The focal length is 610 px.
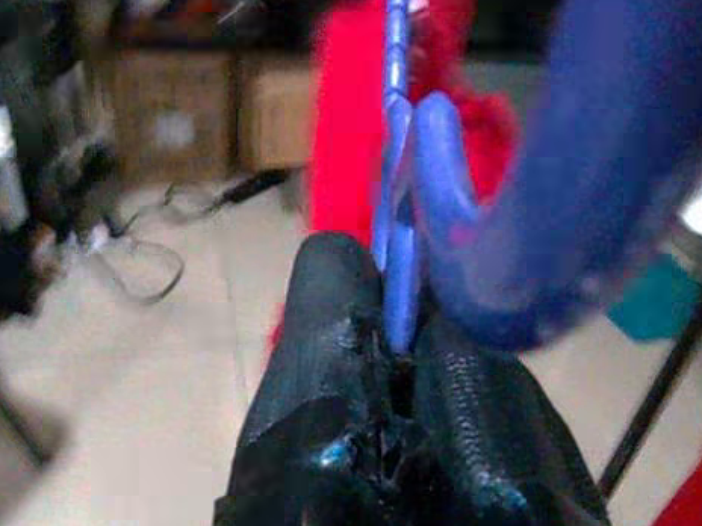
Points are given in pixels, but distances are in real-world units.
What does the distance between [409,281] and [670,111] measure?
0.035 metres

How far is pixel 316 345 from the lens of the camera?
0.068 metres

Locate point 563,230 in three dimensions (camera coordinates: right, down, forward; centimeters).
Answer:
(2.0, -0.3, 5.7)

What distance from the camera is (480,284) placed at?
6.5 centimetres

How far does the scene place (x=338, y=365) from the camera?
6.5 cm

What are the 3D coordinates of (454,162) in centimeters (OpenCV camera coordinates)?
(1.2, -1.2, 7.0)

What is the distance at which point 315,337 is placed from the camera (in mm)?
69

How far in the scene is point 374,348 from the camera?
0.223ft

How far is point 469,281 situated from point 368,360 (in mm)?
14

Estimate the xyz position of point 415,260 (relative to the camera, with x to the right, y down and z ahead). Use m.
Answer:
(0.008, 0.000, 0.075)

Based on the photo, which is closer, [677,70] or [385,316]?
[677,70]

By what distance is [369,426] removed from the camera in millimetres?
61

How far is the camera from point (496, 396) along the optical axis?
6.6cm

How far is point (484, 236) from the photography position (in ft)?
0.214

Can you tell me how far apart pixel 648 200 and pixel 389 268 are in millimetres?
32

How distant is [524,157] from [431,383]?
2.6 centimetres

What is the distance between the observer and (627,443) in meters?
0.739

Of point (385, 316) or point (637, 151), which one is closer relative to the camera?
point (637, 151)
